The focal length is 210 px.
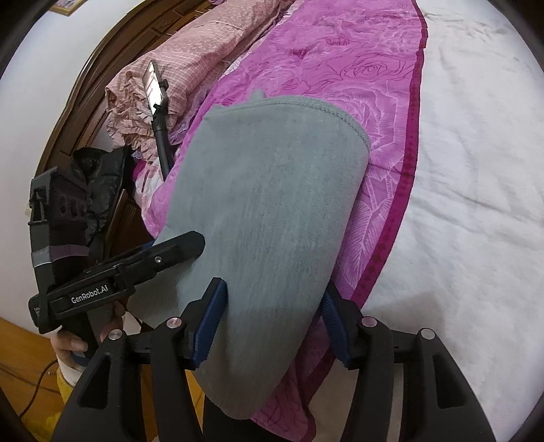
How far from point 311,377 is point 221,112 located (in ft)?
0.653

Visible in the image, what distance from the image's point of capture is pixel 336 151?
9.4 centimetres

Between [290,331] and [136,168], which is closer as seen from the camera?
[290,331]

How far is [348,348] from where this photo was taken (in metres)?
0.064

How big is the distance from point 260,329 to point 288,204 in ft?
0.208

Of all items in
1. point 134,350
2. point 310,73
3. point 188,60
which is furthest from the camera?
point 188,60

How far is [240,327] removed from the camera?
10.1cm

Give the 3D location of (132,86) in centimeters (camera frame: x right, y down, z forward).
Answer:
(-38.4, -38.8, 38.0)

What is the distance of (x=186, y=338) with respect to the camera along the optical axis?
68mm

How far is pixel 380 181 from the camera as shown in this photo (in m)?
0.106

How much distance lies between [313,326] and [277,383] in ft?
0.126

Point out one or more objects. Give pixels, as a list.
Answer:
- white quilted sheet [476, 170]

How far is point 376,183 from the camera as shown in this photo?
107 mm

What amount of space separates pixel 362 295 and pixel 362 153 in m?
0.072

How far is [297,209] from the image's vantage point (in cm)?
9.7

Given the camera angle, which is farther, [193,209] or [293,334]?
[193,209]

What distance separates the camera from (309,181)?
9.6cm

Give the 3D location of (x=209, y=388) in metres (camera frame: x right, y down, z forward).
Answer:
(-0.039, 0.101, 0.098)
